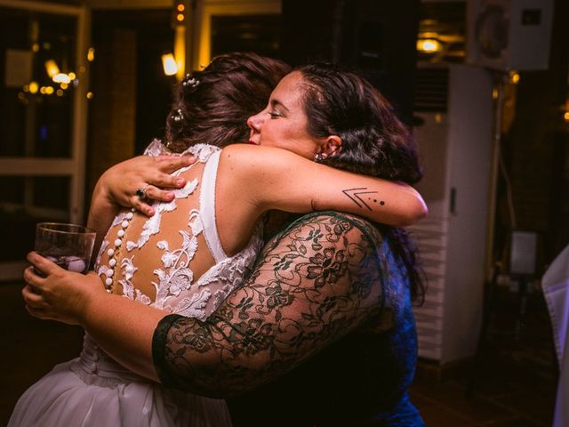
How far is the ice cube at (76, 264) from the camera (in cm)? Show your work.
Endpoints: (67, 265), (85, 265)
Actual span ≈ 3.8 cm
Span in pixels = 85 - 67 = 18 px
Focal length ≈ 650 px
Distance = focal length · actual span / span in pixels = 650 · 3.8 / 18 = 137.2 cm
